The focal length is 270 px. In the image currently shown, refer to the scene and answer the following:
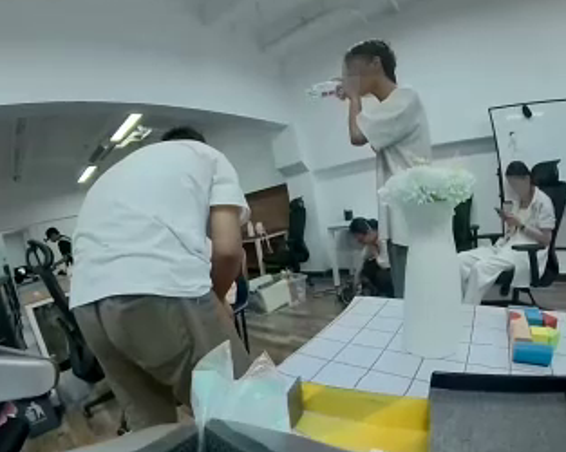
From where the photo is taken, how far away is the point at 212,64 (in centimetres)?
278.6

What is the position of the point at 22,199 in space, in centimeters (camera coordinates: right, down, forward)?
(-439.1, -70.9, 343.5)

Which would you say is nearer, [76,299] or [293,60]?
[76,299]

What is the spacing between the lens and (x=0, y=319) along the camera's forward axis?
1067 mm

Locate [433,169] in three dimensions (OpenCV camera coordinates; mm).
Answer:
(212, -84, 389)

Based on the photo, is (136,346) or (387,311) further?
(387,311)

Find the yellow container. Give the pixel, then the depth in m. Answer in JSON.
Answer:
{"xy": [369, 423], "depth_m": 0.272}

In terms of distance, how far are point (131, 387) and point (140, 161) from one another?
0.622 m

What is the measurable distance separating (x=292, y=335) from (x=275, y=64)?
3.510m

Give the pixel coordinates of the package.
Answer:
[237, 386]

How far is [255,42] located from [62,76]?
2.576 m

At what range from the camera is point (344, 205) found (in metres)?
3.714

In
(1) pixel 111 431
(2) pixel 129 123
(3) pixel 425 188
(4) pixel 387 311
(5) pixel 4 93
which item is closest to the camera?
(3) pixel 425 188

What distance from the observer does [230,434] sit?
0.260 ft

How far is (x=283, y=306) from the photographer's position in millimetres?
2887

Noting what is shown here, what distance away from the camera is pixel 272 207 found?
4160 mm

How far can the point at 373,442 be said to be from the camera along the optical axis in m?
0.247

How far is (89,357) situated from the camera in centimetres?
102.4

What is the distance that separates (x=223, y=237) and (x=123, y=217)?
9.76 inches
